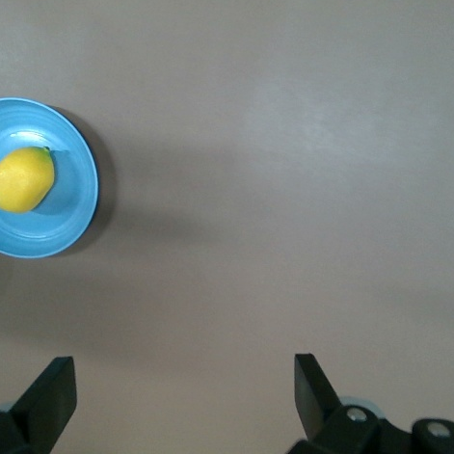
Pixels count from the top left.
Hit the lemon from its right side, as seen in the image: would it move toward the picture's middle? No
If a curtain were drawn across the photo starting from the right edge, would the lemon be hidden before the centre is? No
